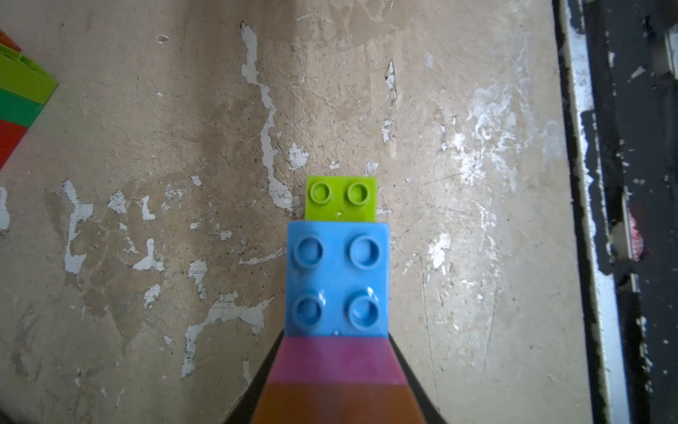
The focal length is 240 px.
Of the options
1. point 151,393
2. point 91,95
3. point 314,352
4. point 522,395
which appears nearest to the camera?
point 314,352

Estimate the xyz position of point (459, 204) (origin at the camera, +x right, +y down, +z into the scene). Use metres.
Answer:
(0.071, -0.002, 0.136)

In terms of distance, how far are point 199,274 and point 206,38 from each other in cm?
14.9

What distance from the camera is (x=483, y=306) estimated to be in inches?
5.14

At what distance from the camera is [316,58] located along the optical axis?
0.502 ft

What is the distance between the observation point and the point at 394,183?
0.141 metres

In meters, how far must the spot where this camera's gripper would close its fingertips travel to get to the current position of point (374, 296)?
0.038

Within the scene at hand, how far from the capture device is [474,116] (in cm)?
13.9

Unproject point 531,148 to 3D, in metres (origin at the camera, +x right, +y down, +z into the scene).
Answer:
(0.110, -0.032, 0.134)

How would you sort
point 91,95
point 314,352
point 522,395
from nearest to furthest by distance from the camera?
point 314,352 → point 522,395 → point 91,95

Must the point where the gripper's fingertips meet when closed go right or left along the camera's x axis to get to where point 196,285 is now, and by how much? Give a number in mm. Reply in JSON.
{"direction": "left", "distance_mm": 89}

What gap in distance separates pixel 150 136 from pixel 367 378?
0.627 ft

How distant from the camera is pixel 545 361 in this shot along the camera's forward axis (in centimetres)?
12.5

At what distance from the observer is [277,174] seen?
15.0 centimetres

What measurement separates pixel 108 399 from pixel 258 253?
5.17 inches

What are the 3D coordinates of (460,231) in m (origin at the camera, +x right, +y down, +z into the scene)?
(0.071, 0.012, 0.135)

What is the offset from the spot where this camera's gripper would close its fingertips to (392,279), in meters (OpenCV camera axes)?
(0.032, -0.012, 0.042)

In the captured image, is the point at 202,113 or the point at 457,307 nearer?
the point at 457,307

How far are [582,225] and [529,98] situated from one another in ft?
0.236

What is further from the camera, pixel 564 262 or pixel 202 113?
pixel 202 113

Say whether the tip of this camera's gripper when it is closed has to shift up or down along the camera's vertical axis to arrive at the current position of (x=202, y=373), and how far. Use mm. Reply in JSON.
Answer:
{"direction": "down", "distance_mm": 44}

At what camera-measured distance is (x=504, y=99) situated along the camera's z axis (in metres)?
0.138

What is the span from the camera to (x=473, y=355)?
129 millimetres

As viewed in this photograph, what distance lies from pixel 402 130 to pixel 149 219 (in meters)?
0.172

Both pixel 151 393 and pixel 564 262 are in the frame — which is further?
pixel 151 393

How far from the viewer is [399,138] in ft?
0.469

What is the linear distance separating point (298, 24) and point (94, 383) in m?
0.256
